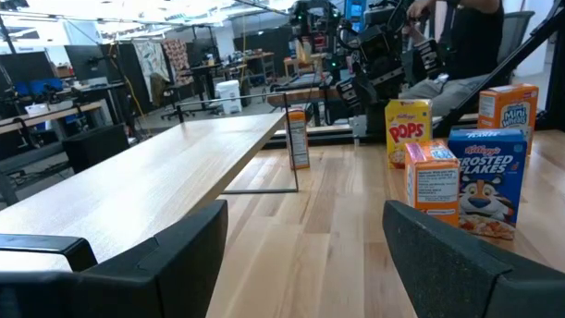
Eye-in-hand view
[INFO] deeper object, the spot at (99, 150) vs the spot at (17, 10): the spot at (17, 10)
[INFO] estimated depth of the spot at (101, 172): 0.33m
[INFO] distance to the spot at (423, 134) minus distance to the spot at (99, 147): -2.58m
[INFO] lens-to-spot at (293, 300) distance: 0.31m
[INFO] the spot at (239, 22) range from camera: 4.58m
